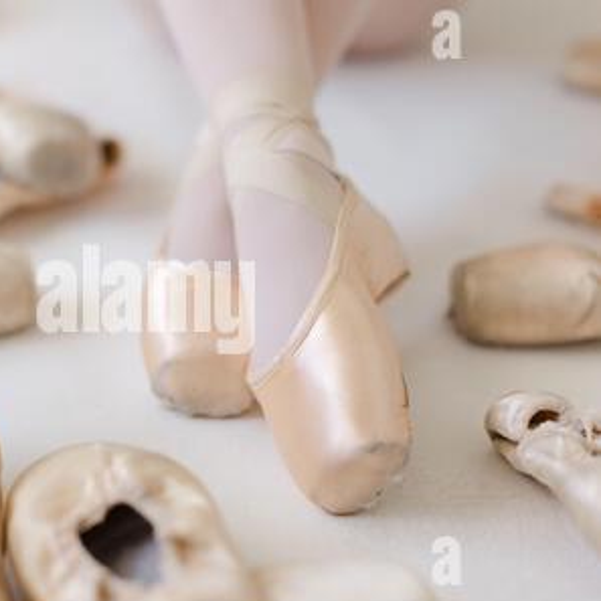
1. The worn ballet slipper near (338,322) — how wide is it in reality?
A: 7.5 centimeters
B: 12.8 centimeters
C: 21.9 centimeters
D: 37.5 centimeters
A
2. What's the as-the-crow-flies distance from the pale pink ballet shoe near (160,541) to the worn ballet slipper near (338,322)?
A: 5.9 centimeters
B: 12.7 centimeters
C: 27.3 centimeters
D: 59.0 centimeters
B
